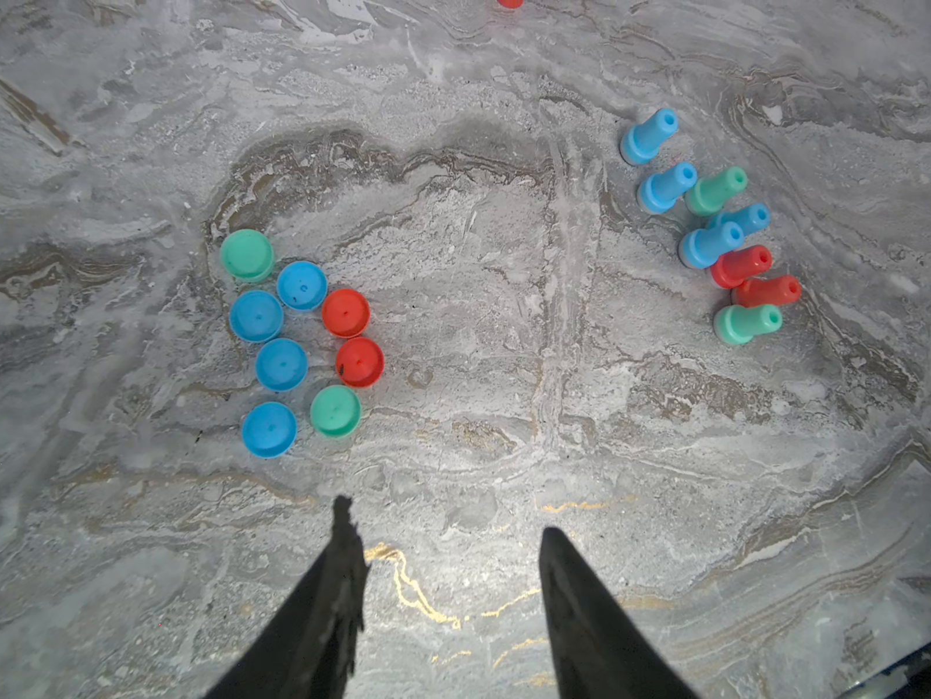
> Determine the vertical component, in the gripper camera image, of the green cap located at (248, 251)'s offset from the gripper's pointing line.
up: 0.027 meters
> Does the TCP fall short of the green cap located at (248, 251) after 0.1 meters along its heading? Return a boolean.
true
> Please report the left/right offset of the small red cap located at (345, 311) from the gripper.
left: 0.060 meters
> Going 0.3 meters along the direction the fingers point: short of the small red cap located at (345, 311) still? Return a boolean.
false
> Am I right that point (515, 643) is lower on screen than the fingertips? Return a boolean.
true
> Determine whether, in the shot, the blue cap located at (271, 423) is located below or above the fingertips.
above
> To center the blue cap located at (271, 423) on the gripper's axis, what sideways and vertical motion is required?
left: 0.093 meters / down: 0.045 meters
